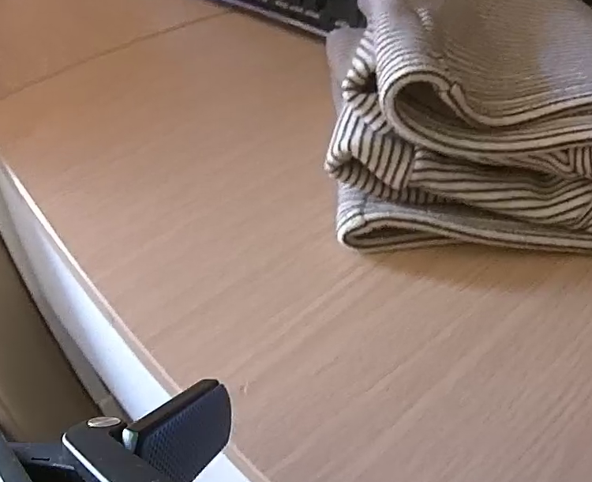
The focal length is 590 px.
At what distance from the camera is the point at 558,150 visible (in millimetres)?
202

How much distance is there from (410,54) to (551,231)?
8.9cm

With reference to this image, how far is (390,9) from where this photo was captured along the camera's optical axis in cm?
22.9

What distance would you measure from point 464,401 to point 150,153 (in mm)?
196

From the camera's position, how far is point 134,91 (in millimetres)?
354

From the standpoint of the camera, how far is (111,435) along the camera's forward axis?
0.325 feet

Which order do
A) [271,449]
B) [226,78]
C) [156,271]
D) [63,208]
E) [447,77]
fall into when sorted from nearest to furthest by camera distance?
[271,449] → [447,77] → [156,271] → [63,208] → [226,78]

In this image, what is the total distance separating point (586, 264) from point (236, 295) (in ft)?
0.45

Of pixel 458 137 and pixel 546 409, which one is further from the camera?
pixel 458 137

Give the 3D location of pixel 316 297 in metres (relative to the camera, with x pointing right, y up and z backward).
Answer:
(0.007, -0.020, -0.210)

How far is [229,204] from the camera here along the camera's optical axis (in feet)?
0.83

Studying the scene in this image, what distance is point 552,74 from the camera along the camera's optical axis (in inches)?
8.69

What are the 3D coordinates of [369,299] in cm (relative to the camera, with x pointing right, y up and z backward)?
(2.6, -2.0, -20.8)

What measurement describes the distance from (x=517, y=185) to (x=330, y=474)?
0.428 feet

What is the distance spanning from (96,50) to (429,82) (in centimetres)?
31.2

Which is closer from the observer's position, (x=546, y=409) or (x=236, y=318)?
(x=546, y=409)

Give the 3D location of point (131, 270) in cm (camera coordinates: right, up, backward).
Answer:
(-6.5, -1.1, -22.7)

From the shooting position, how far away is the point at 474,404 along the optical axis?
0.17 m

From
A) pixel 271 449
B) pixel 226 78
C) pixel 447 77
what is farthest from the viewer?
pixel 226 78

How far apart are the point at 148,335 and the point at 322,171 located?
0.363 feet

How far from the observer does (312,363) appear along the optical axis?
18.8 centimetres

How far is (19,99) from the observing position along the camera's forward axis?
37.3 cm
